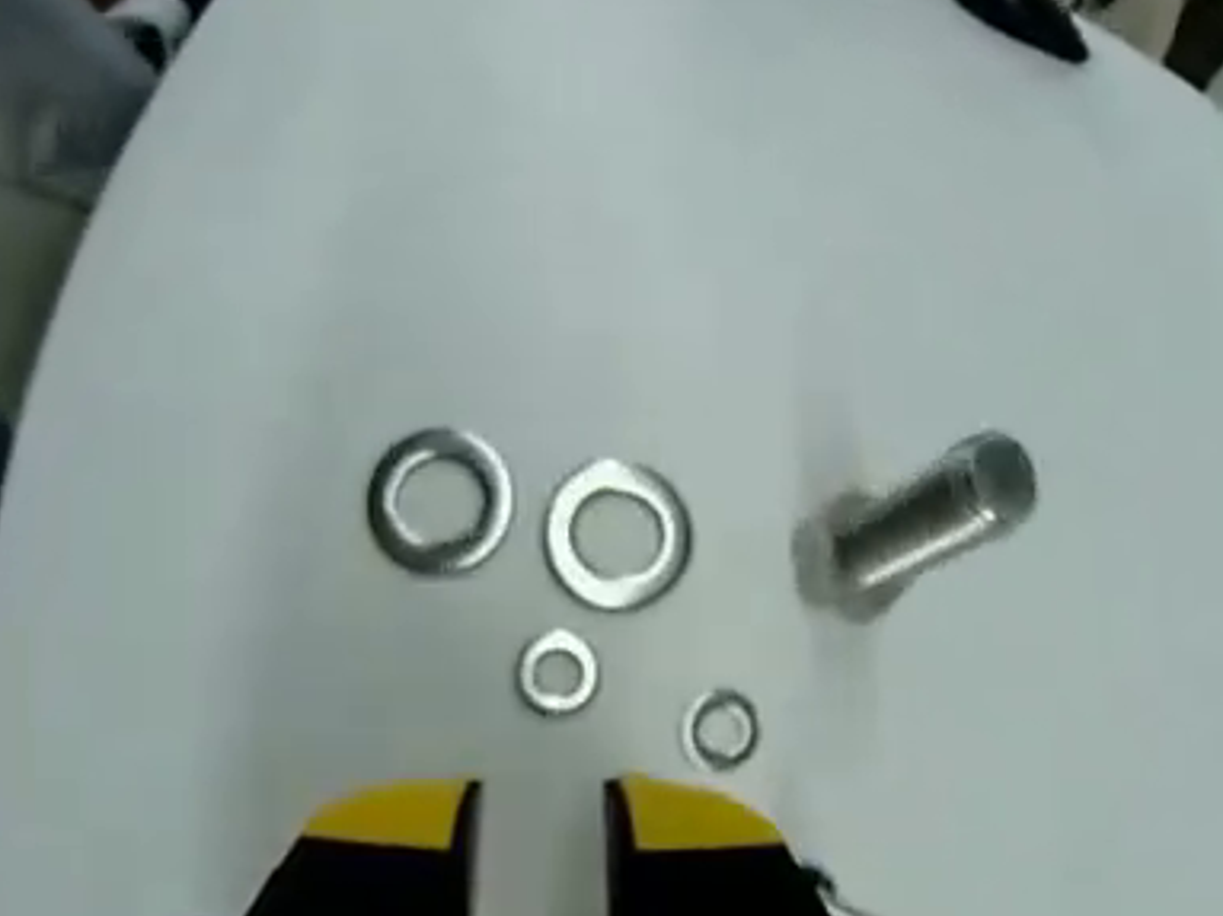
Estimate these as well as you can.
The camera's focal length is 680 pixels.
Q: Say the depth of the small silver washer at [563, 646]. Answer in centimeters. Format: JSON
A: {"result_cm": 15}
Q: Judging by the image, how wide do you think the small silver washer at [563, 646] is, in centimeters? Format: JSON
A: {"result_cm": 2}
